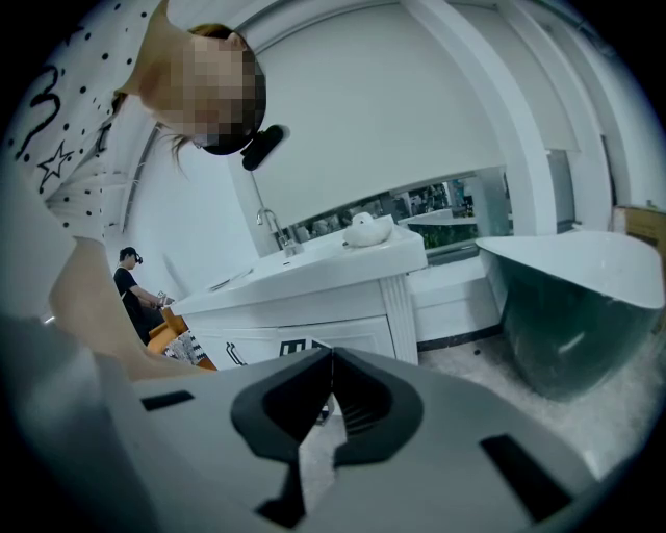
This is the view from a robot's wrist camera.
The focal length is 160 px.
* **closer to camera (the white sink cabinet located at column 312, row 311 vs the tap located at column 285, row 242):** the white sink cabinet
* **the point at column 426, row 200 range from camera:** 135.0 cm
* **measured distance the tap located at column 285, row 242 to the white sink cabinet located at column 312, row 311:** 50.8 cm
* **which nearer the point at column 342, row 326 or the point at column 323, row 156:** the point at column 342, row 326
